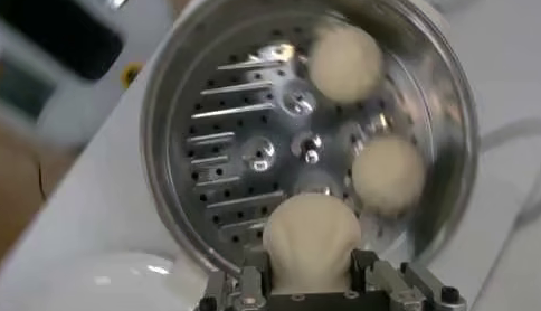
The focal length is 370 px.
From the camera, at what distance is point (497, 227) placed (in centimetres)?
54.9

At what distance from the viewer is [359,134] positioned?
0.383 metres

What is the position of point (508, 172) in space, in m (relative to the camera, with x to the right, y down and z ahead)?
(0.378, 0.027, 0.560)

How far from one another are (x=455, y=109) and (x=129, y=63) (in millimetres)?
915

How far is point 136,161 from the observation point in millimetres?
514

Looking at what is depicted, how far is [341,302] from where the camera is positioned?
0.155 m

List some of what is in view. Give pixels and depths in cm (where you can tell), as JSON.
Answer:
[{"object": "held baozi", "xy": [311, 242]}, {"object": "steamer", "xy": [191, 109], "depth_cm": 37.7}]

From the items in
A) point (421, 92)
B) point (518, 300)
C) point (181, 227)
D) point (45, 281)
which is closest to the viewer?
point (181, 227)

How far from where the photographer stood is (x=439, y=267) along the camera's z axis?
0.537 m

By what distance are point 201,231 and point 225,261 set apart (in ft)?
0.148

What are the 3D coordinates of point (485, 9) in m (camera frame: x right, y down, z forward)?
(0.347, -0.234, 0.581)

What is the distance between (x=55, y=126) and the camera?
0.997 meters

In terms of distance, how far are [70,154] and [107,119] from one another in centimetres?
80.3

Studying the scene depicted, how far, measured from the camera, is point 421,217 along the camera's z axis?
36.0 centimetres

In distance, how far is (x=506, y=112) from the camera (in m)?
0.569

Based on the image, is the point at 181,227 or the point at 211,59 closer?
the point at 181,227

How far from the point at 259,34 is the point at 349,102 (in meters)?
0.114

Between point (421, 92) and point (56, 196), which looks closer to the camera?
point (421, 92)
